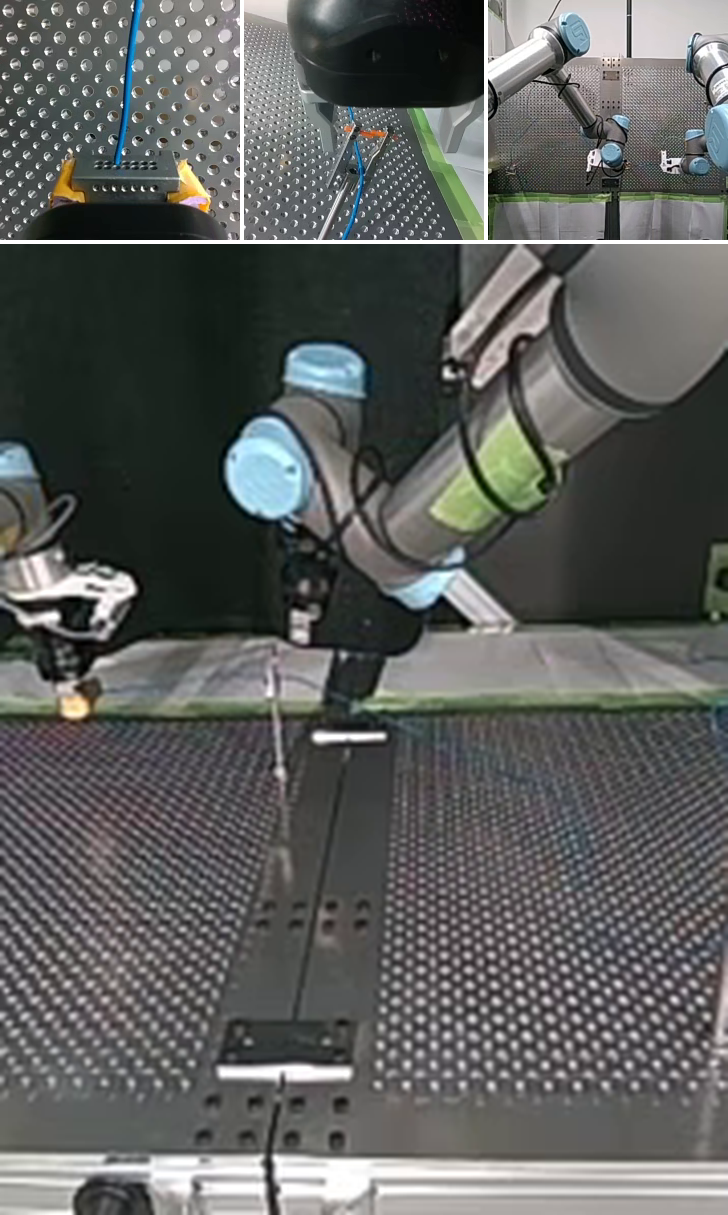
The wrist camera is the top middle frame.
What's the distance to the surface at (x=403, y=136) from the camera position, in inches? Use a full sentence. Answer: The surface at (x=403, y=136) is at a depth of 21.1 inches.
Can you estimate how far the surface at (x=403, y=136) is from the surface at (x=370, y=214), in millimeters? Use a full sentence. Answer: A string stretched from the surface at (x=370, y=214) to the surface at (x=403, y=136) would measure 202 millimeters.
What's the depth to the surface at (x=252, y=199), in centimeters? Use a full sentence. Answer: The surface at (x=252, y=199) has a depth from the camera of 32.6 centimeters.
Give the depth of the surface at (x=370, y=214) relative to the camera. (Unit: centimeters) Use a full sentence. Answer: The distance between the lens and the surface at (x=370, y=214) is 36.4 centimeters.
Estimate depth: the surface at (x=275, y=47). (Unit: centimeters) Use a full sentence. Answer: The distance from the camera to the surface at (x=275, y=47) is 65.3 centimeters.
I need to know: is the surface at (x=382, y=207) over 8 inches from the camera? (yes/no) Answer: yes
